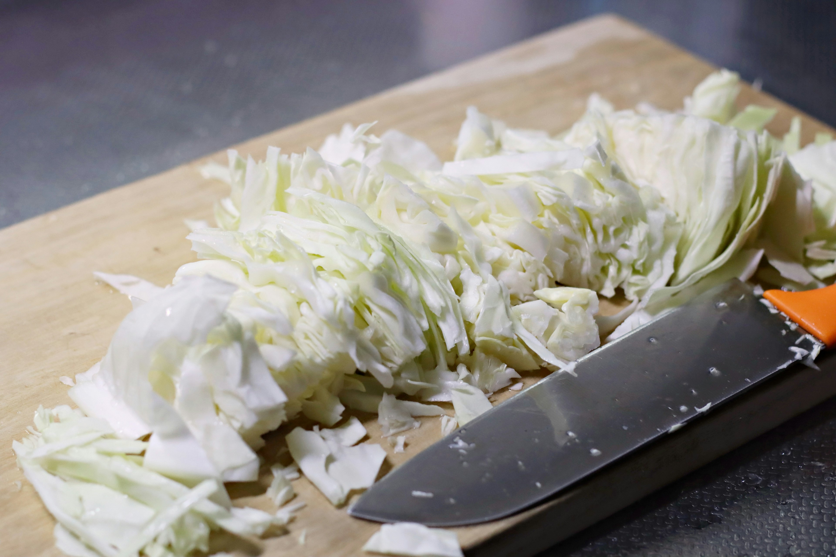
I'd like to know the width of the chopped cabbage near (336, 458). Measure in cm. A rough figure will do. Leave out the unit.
3
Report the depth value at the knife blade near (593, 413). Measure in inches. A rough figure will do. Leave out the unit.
14
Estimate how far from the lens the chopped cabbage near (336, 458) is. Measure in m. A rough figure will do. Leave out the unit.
0.34
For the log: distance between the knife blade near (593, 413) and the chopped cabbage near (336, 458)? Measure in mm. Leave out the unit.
81
